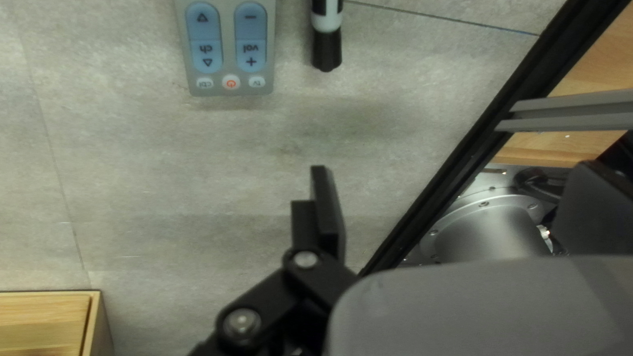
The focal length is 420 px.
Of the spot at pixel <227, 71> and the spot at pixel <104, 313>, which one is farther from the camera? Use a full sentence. Between the spot at pixel <227, 71> and the spot at pixel <104, 313>, the one that lies farther from the camera is the spot at pixel <104, 313>.
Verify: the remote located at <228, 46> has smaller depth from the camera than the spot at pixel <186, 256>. Yep.
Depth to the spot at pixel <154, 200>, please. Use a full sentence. The camera sees the spot at pixel <154, 200> at a depth of 327 millimetres.
